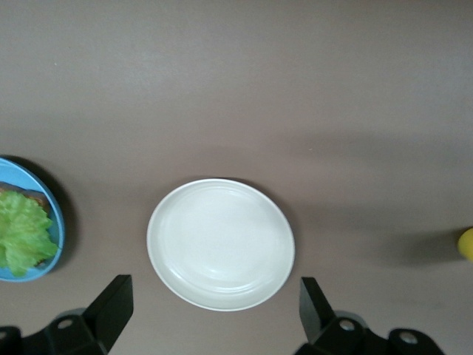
To approach the lettuce from its side facing away from the gripper, should you come in from the right or left, in the camera's view? Answer in JSON.
Answer: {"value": "left"}
Scanning this image left to right, as in English, would you reach the blue plate located at [13, 174] after or before the centre? Answer in JSON.
Answer: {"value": "before"}
Seen from the camera, to align the gripper with the lettuce, should I move the lettuce left or right? Answer in JSON.
Answer: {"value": "right"}
